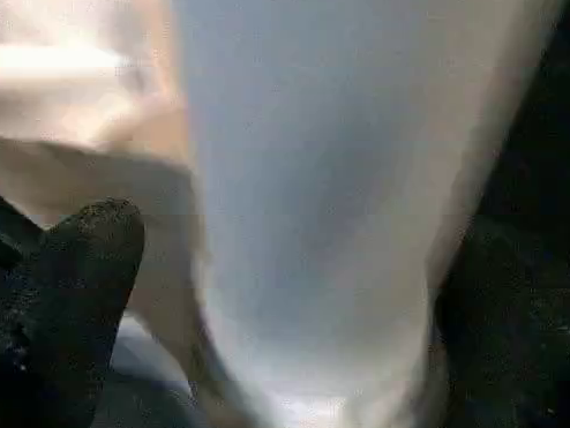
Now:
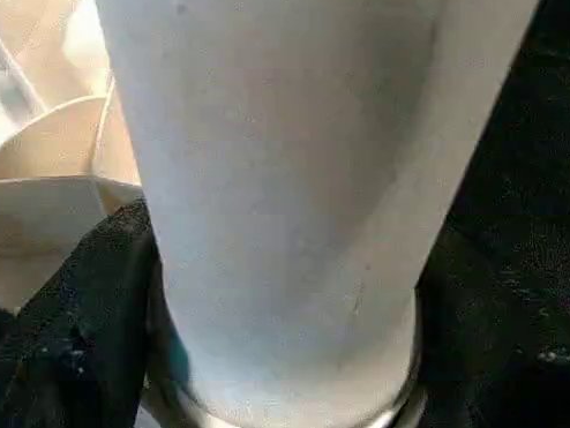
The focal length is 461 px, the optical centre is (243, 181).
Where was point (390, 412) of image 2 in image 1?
[406, 391]
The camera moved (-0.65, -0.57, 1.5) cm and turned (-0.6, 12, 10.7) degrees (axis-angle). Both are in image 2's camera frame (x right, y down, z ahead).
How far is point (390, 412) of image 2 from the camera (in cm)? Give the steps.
Same point in image 1: (406, 391)
Lens distortion: small
With the camera's turn undone = (406, 391) rotated by (0.6, -12, -10.7) degrees = (336, 350)
Parallax in y = 350 − 412 = -62 px
Pixels from centre = 350 − 181 = 169 px
Depth = (focal length × move down − pixels from centre × move ahead) ÷ parallax = (461 × (-0.57) − 169 × 1.5) ÷ (-62) = (-262.77 − 253.5) ÷ (-62) = -516.27 ÷ (-62) = 8.3 cm
